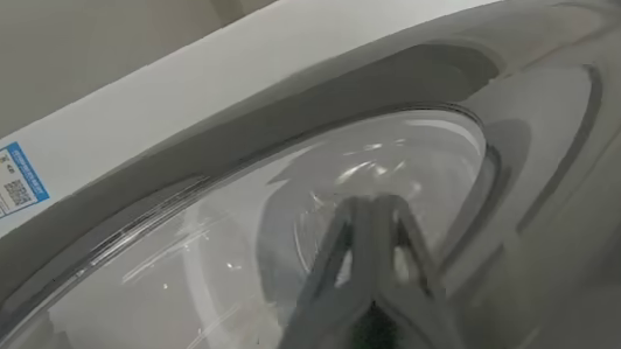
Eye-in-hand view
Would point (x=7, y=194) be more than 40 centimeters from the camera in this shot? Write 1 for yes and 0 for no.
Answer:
1
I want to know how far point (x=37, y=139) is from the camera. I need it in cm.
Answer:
56.1 centimeters
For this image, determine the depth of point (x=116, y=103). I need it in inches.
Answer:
20.5 inches
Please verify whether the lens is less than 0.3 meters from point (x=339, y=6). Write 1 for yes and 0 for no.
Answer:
0
